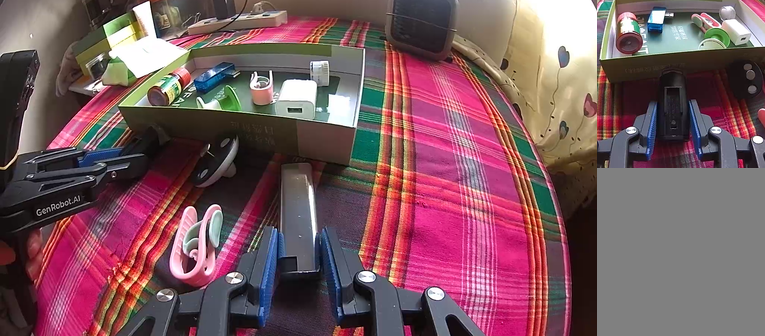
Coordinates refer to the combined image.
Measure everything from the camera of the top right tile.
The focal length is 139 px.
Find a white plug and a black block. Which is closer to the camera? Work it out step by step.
White plug: at (736, 32), depth ≈ 18.2 cm
Black block: at (672, 109), depth ≈ 10.6 cm
Compare the depths: 10.6 < 18.2
Closer: black block
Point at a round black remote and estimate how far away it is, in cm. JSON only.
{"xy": [747, 82], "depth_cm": 13.6}
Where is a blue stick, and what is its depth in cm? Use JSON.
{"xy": [657, 19], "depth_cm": 18.9}
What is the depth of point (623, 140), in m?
0.07
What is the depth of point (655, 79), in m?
0.15
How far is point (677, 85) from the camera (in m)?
0.12
